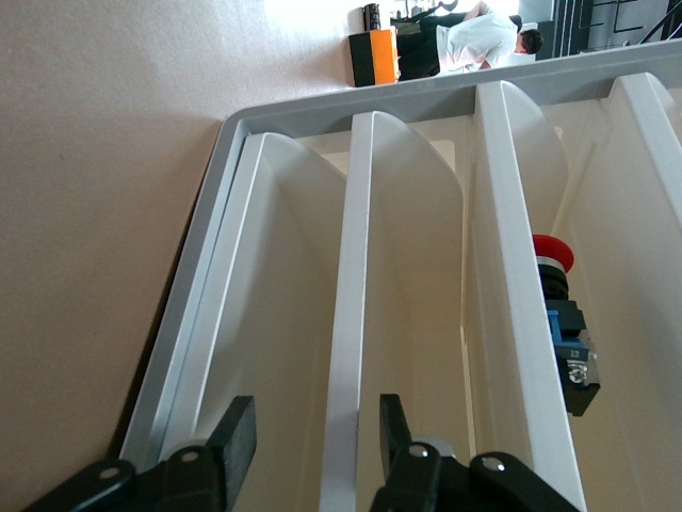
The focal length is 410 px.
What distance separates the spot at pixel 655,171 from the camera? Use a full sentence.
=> The z-distance from the camera to the spot at pixel 655,171 is 17.1 cm.
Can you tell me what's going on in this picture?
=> A black gripper is held over a pale bin split into compartments, one of which holds an electrical push button, while a person is visible in the background.
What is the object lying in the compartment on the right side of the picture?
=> A red mushroom-head push button
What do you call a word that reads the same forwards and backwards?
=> A palindrome
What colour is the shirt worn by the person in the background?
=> The person's shirt is white.
